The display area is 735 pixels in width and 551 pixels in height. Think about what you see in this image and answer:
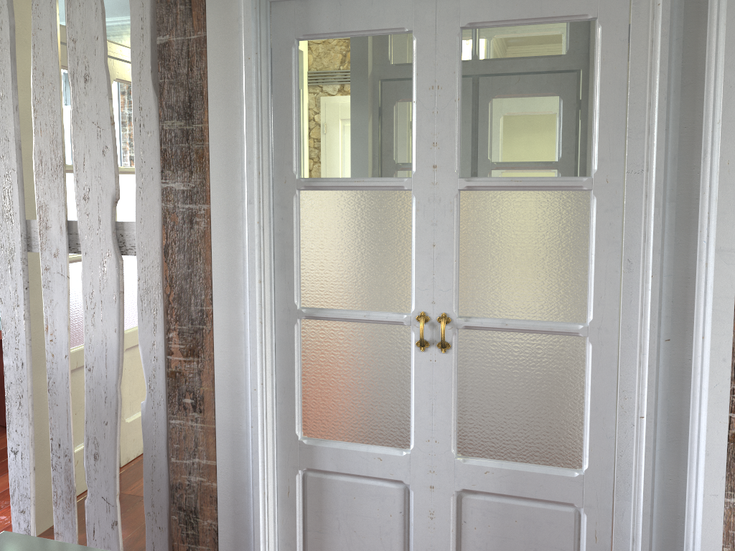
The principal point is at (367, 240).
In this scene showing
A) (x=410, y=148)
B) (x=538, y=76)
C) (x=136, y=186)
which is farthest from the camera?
(x=136, y=186)

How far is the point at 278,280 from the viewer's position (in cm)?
204

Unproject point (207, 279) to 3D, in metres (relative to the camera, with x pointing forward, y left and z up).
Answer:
(2.06, 0.52, -0.13)

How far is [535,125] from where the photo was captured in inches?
70.4

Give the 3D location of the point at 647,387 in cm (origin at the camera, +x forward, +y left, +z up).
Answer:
(168, -74, -39)

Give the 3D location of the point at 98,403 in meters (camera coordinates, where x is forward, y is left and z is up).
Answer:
(2.28, 0.96, -0.59)

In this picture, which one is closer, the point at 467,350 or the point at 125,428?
the point at 467,350

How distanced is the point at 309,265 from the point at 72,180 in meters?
1.64

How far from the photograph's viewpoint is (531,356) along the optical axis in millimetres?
1846

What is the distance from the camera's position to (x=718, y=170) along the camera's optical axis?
1508mm

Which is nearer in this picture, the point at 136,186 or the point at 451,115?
the point at 451,115

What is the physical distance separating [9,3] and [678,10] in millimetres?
2161

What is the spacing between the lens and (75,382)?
3098 mm

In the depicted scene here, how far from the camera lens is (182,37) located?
201cm

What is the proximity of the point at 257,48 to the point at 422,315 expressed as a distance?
0.95 metres

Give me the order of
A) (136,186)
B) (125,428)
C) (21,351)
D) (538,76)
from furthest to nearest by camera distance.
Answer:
(125,428) > (21,351) > (136,186) > (538,76)

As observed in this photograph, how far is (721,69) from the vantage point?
4.92 ft

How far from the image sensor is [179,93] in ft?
6.66

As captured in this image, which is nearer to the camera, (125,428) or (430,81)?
(430,81)

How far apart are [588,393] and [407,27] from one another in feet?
3.85

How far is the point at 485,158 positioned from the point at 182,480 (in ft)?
4.79

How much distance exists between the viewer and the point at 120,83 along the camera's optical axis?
3362 millimetres

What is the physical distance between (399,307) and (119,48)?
2307 mm
